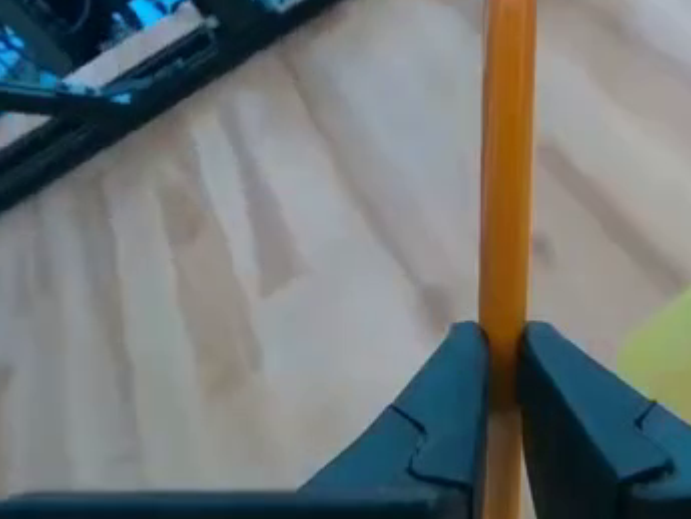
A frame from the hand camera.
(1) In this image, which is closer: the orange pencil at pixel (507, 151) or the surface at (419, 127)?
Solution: The closer one is the orange pencil at pixel (507, 151).
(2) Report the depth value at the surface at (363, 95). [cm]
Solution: About 51.1 cm.
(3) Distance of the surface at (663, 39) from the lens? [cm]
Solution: Looks like 39.8 cm.
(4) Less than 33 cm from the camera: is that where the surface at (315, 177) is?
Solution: no
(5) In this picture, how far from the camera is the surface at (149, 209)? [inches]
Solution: Around 21.7 in.
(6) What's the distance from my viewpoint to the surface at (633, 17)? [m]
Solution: The camera is 0.422 m from the surface at (633, 17).
